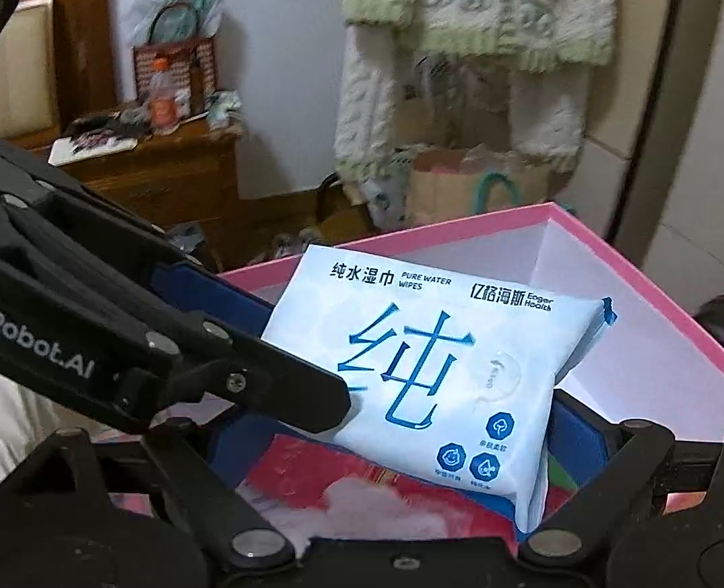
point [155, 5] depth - 40.9in
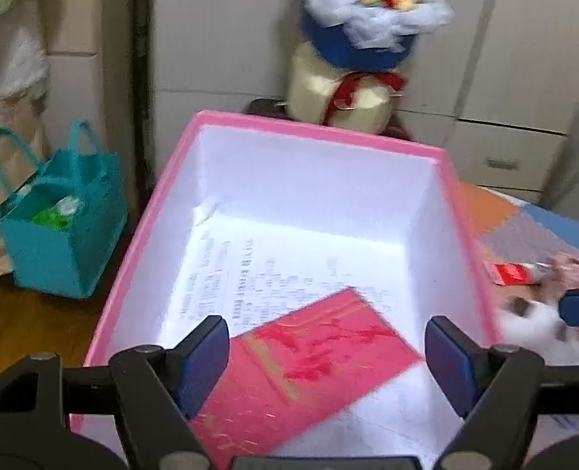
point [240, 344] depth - 13.4in
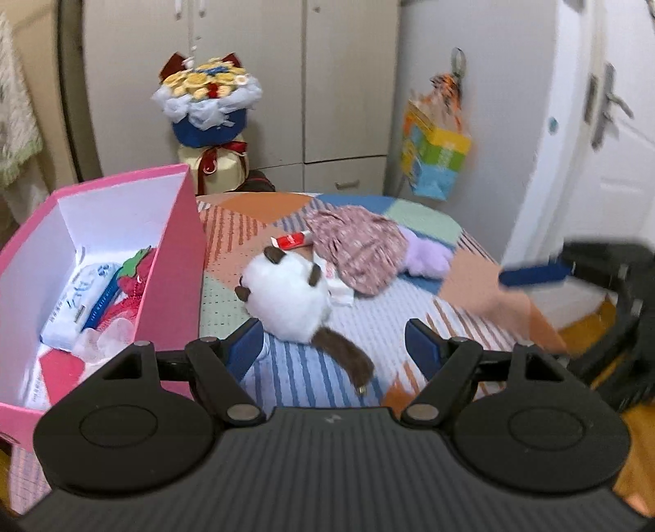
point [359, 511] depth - 1.3in
